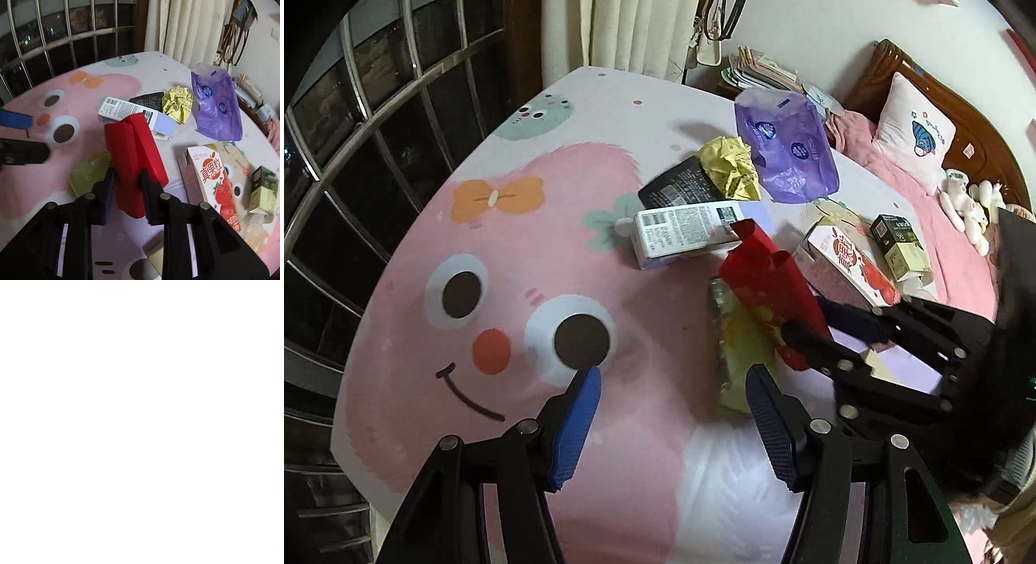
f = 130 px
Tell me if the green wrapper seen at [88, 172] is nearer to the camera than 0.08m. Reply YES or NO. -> NO
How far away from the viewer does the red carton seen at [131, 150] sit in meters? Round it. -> 0.11m
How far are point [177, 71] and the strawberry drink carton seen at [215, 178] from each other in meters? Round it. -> 0.34m
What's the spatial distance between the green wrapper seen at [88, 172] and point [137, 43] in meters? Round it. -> 0.74m
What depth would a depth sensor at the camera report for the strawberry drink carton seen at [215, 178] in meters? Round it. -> 0.14m
